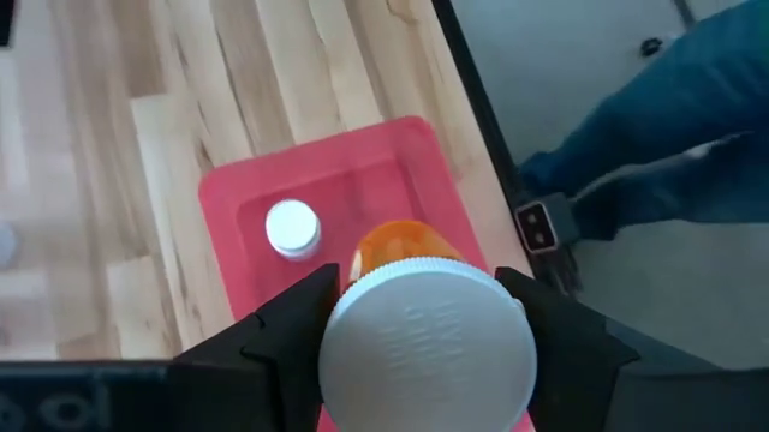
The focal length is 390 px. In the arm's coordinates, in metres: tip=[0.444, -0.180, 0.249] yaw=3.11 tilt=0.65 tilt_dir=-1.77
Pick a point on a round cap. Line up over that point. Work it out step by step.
Round cap: pixel (428, 365)
Where the gripper would land: (423, 287)
Offset right in the image ≈ -0.005 m
Offset up in the image ≈ -0.019 m
Image right, in the arm's axes = (cos(yaw), sin(yaw)) = (cos(3.11), sin(3.11)) = (-1.000, 0.032)
Image up, in the arm's axes = (-sin(yaw), cos(yaw)) = (-0.032, -1.000)
Move = offset right · image right + offset up · image up = -0.005 · (-1.000, 0.032) + (-0.019) · (-0.032, -1.000) = (0.006, 0.019) m
Target = tip + move = (0.444, -0.180) + (0.006, 0.019) = (0.450, -0.161) m
Length of the move = √(0.006² + 0.019²) = 0.01992 m
Lined up already (within 0.02 m)? 0.01992 < 0.02, so yes
